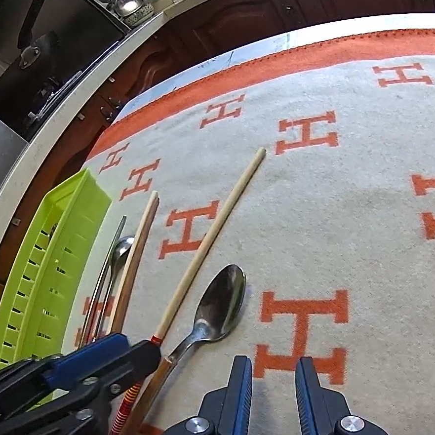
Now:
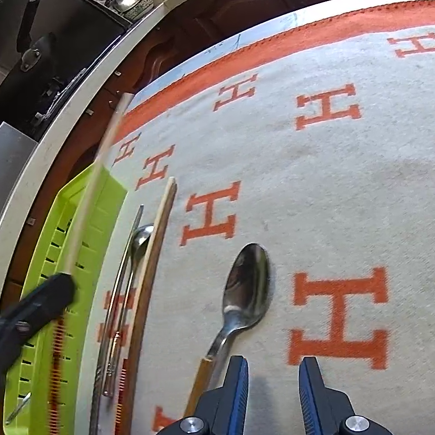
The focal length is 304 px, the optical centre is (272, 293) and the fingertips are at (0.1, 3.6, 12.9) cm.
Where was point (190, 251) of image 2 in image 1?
[168, 264]
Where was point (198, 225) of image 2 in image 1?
[176, 241]
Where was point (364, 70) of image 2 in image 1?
[347, 98]
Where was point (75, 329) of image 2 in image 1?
[54, 331]
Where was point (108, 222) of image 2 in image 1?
[91, 230]
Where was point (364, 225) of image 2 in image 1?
[331, 249]
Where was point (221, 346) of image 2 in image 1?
[183, 355]
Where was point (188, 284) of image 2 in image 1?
[164, 296]
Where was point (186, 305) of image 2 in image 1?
[161, 316]
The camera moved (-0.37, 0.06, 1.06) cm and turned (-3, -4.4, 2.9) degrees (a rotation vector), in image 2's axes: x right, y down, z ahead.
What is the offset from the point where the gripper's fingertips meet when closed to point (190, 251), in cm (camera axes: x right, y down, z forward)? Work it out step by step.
Match in image 1: (168, 264)
Lens distortion: small
With the camera's turn undone = (168, 264) rotated by (3, 4.4, -2.9) degrees = (191, 253)
Disparity in y = 253 − 251 = 2 px, too small to triangulate
Estimated depth ≈ 19.6 cm
Right of the camera = (x − centre x) × depth ÷ focal length = (190 − 272) × 19.6 ÷ 304 = -5.3 cm
Down from the camera = (y − centre y) × depth ÷ focal length = (251 − 293) × 19.6 ÷ 304 = -2.7 cm
From the fingertips = (right, down, depth) − fingertips = (-5.3, -2.7, 19.6) − (0.1, 3.6, 12.9) = (-5.4, -6.3, 6.7) cm
Between the fingers? no
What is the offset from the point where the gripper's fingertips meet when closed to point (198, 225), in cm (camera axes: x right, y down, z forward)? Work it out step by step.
Match in image 1: (176, 241)
Lens distortion: small
With the camera's turn undone = (176, 241) rotated by (3, 4.4, -2.9) degrees = (197, 230)
Disparity in y = 230 − 225 = 5 px, too small to triangulate
Estimated depth ≈ 20.1 cm
Right of the camera ≈ -5.1 cm
Down from the camera ≈ -4.6 cm
From the fingertips = (right, down, depth) − fingertips = (-5.1, -4.6, 20.1) − (0.1, 3.6, 12.9) = (-5.2, -8.2, 7.2) cm
Between the fingers? no
